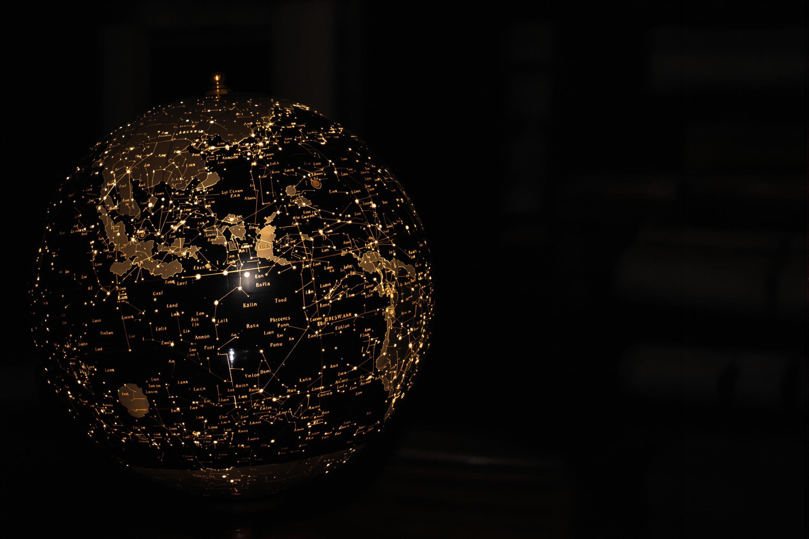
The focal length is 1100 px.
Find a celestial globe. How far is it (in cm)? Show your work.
Position in the image: (231, 294)
Endpoints: (222, 77), (231, 495)
Apparent size = sqrt((231 - 222)^2 + (495 - 77)^2) = 418 px
Actual size: about 31.5 cm
Depth = focal length * actual size / apparent size = 1100 * 31.5 / 418 = 82.9 cm
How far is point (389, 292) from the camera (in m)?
0.857
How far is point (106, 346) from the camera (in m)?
0.816
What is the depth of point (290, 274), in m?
0.812
